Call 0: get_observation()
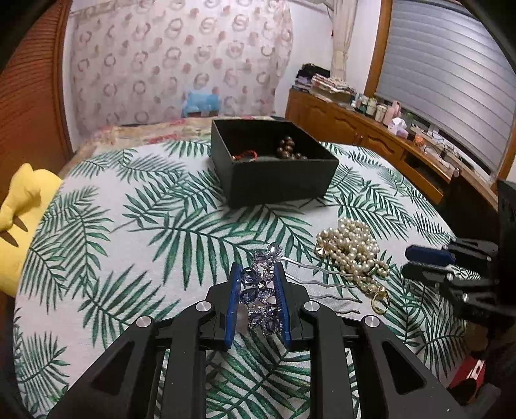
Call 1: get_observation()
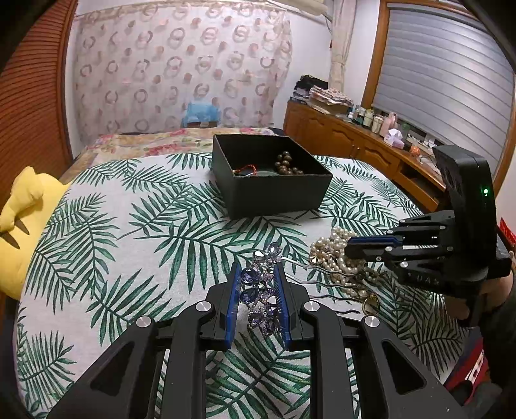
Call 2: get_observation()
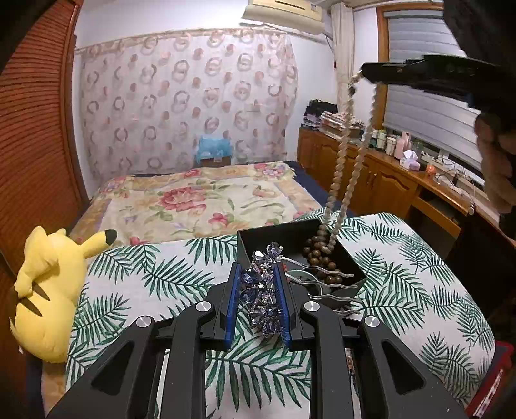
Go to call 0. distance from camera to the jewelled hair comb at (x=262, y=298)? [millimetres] Approximately 119 mm.
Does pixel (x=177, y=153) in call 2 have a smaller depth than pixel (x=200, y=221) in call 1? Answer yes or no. No.
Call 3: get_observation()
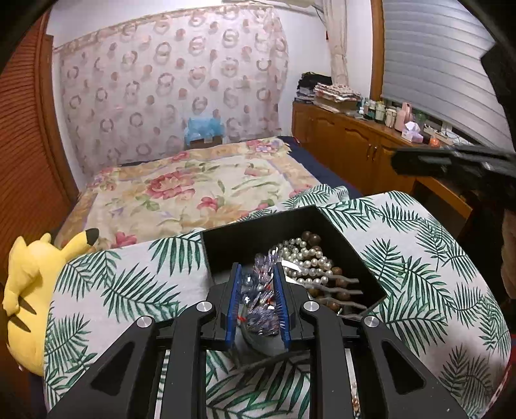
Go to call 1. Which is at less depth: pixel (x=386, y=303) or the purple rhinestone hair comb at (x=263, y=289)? The purple rhinestone hair comb at (x=263, y=289).
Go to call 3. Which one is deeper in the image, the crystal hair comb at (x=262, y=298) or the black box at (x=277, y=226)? The black box.
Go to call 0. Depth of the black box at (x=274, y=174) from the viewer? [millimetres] Approximately 193 mm.
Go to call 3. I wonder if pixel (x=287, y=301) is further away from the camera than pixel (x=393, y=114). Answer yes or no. No.
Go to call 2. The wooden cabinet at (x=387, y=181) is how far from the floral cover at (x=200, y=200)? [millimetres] Approximately 1242 mm.
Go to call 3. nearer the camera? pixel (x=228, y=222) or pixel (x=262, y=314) Pixel (x=262, y=314).
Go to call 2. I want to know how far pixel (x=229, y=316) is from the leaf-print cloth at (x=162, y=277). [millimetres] Approximately 225 mm.
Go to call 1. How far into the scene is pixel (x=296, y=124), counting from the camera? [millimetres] Approximately 1965 mm.
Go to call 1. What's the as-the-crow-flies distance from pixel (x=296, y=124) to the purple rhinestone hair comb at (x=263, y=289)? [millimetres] Approximately 2180 mm.
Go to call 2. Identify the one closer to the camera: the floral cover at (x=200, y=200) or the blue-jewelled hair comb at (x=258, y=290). The blue-jewelled hair comb.
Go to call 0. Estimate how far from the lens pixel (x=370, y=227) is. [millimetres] Approximately 223 mm.
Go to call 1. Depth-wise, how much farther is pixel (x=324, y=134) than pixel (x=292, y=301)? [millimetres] Approximately 1533 mm.
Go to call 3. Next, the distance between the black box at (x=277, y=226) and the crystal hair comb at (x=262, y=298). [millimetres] Approximately 102 mm.
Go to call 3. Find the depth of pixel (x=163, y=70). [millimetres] Approximately 1253 mm.
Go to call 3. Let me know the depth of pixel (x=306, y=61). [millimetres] Approximately 1588 mm.
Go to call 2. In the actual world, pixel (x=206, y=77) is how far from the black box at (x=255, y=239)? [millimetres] Approximately 1929 mm.
